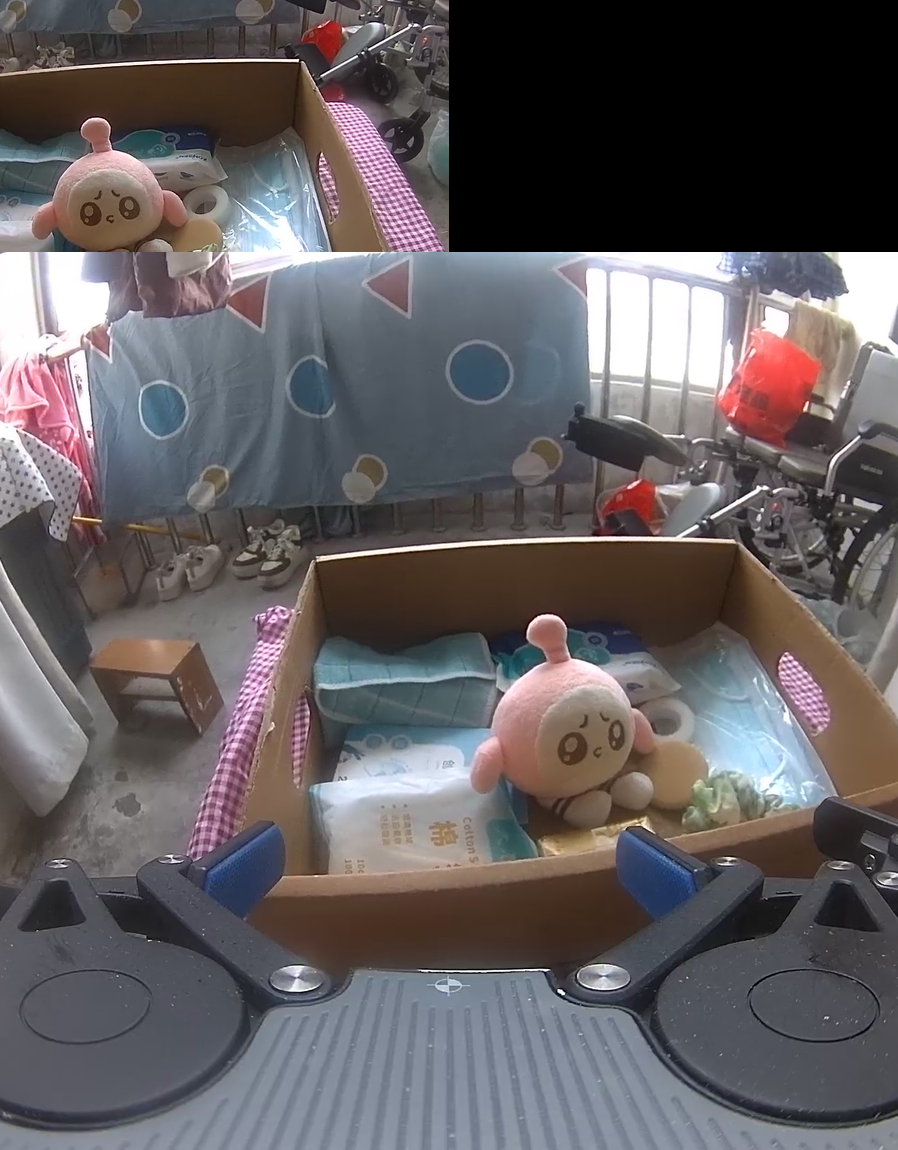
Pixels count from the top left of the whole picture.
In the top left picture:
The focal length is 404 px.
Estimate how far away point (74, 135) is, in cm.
41.5
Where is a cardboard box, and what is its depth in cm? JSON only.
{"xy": [142, 88], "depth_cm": 41.2}
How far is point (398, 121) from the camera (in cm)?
108.9
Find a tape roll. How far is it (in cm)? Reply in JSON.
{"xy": [208, 199], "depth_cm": 37.6}
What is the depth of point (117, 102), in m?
0.419
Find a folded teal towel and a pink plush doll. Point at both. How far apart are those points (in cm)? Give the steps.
Folded teal towel: pixel (18, 161), depth ≈ 36.5 cm
Pink plush doll: pixel (106, 199), depth ≈ 30.2 cm
Difference across the image ≈ 11.5 cm
Depth difference = 36.5 - 30.2 = 6.3 cm
Straight-line distance = √(difference across the image² + depth difference²) = √(11.5² + 6.3²) = 13.1 cm
